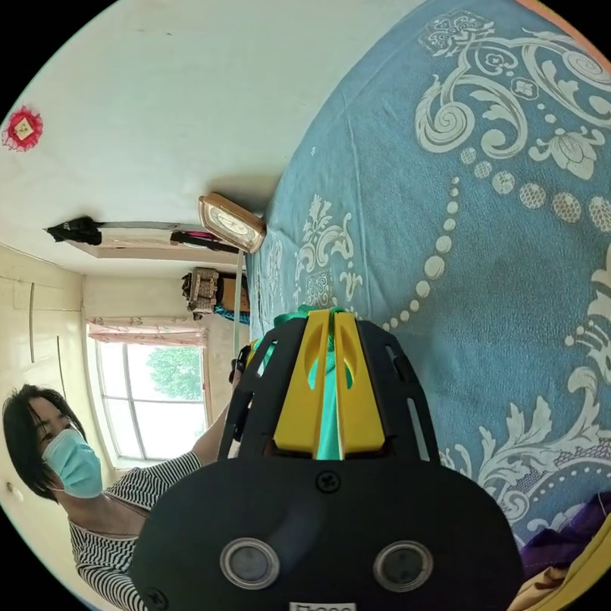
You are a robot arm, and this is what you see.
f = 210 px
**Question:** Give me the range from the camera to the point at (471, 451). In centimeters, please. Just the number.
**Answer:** 13.5

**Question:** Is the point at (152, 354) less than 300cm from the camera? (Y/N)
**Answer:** N

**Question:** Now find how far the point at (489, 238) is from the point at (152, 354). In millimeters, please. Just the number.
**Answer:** 5438

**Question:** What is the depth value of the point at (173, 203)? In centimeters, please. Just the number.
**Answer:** 128.9

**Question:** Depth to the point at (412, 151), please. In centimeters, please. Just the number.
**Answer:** 23.7

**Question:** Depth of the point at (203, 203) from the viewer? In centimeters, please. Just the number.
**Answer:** 119.3

